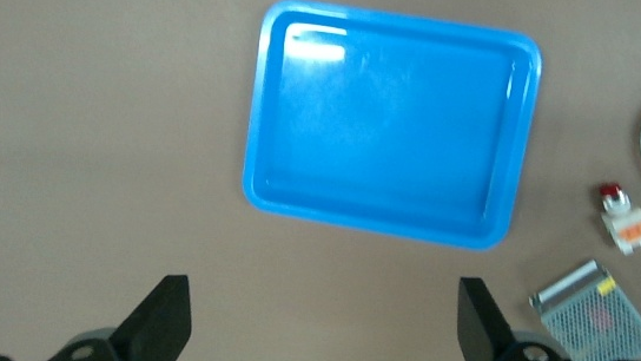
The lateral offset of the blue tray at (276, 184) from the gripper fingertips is 90 mm to the left.
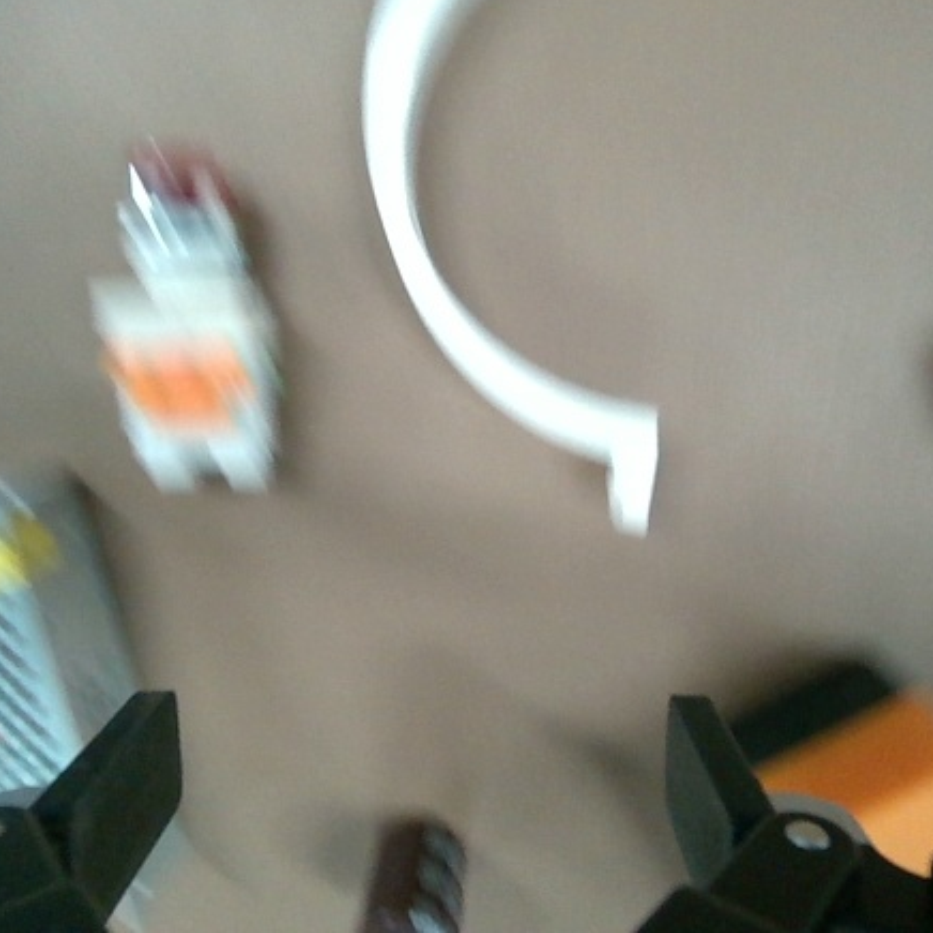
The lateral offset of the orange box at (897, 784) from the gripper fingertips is 106 mm to the right.
